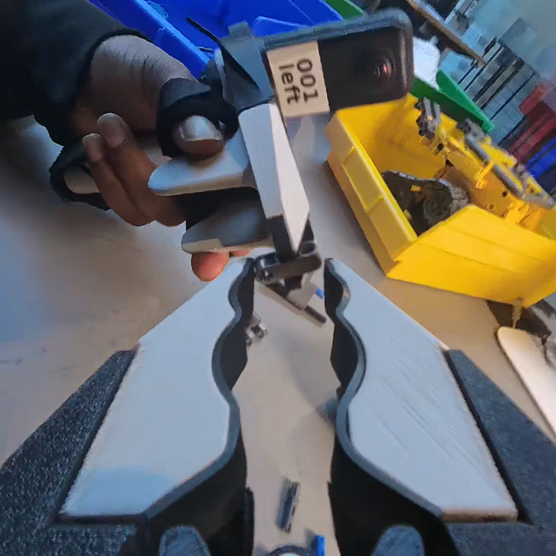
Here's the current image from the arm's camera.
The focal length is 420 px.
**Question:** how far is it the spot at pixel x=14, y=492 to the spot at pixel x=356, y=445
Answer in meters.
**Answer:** roughly 0.055 meters

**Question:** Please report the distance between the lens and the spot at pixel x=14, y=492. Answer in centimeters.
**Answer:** roughly 6.5 centimeters

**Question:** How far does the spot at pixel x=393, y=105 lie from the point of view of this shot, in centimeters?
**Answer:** roughly 48.6 centimeters

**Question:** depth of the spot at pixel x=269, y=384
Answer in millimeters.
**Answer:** roughly 246 millimeters

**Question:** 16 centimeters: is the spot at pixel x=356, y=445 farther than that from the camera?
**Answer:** no

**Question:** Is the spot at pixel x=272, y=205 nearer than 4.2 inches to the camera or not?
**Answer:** no

